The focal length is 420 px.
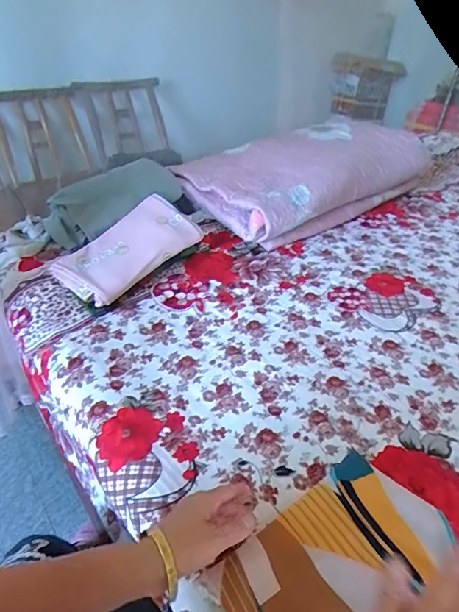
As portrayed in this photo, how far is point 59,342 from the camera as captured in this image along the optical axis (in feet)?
2.163

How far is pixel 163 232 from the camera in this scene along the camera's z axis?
2.754 ft

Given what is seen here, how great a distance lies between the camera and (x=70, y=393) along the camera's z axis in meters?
0.593

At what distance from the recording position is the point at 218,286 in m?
0.811

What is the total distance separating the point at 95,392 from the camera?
0.579 metres

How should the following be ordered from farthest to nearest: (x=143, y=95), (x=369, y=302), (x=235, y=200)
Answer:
(x=143, y=95), (x=235, y=200), (x=369, y=302)

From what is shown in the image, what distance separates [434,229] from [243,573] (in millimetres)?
970

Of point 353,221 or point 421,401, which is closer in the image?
point 421,401

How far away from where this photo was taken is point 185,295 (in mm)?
786

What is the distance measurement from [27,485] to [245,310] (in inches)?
27.23

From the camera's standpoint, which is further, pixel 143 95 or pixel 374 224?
pixel 143 95

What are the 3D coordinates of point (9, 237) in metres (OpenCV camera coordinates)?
(-0.455, -0.143, 0.861)

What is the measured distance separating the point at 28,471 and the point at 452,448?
3.050 ft

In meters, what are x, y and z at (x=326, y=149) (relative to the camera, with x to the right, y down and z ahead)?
(0.243, -0.389, 1.034)

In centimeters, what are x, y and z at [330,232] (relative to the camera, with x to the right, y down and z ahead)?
(25.1, -18.3, 102.8)

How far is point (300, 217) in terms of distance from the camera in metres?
0.924

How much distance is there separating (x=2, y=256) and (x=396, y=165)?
1014mm

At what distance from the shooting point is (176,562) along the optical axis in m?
0.339

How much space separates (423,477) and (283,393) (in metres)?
0.203

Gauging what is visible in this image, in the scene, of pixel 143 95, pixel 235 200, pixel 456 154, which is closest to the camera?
pixel 235 200

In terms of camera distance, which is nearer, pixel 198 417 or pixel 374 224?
pixel 198 417

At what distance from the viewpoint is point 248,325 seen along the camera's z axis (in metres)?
0.727

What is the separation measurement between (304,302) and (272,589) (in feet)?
1.620
